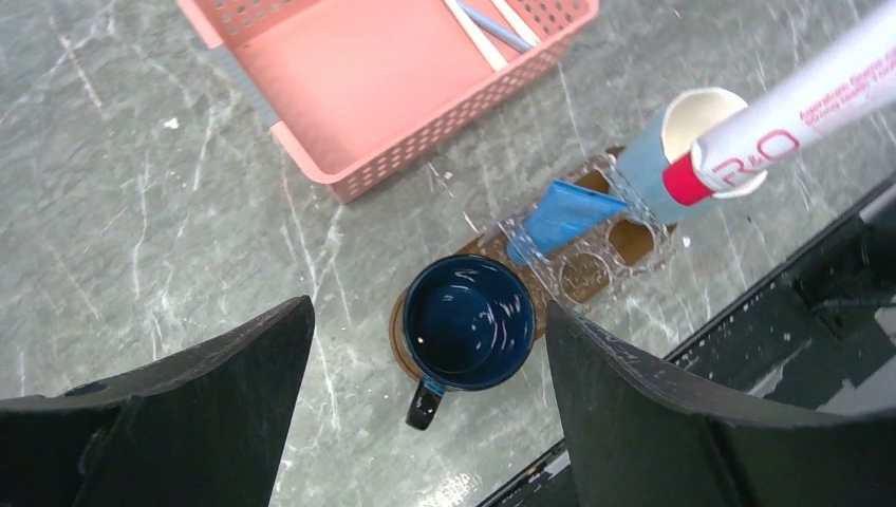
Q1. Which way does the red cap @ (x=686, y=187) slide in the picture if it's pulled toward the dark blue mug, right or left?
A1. Left

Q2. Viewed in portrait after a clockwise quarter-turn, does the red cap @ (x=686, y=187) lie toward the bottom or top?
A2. Bottom

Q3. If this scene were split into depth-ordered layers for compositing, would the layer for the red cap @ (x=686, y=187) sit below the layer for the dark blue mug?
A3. No

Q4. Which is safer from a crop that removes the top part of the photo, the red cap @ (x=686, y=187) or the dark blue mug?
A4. The dark blue mug

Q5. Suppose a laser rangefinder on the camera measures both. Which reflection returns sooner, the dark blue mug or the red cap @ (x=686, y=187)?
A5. The red cap

